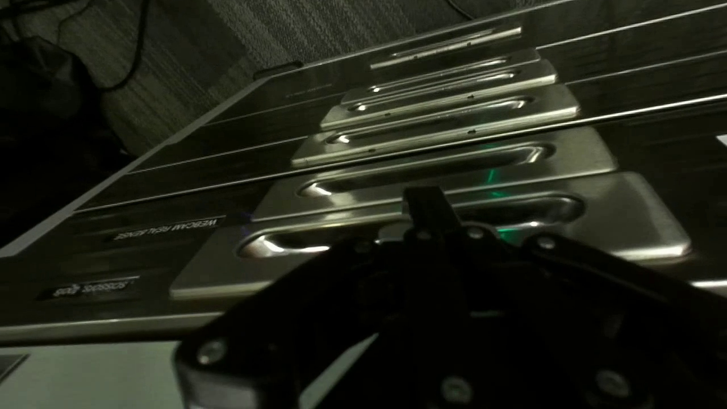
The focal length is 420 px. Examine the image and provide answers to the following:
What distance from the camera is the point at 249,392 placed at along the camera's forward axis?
0.247 ft
